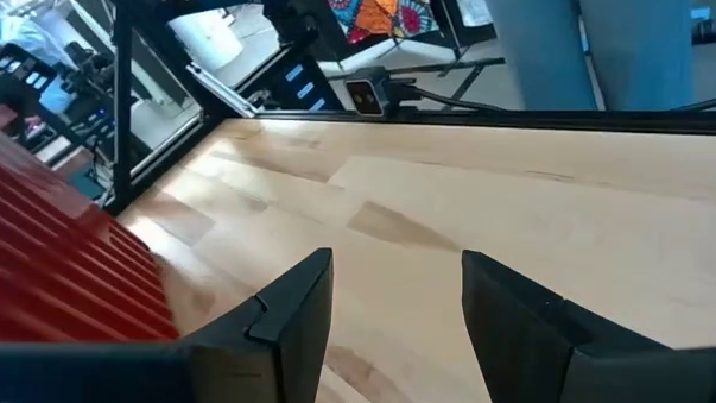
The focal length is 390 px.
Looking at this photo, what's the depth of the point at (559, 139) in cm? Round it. 28 cm
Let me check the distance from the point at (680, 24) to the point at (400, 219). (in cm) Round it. 79 cm
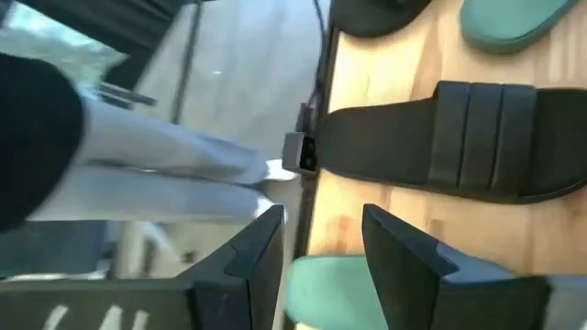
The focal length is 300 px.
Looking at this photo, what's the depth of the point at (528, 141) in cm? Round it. 25 cm
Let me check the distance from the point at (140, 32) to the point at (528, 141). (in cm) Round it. 237 cm
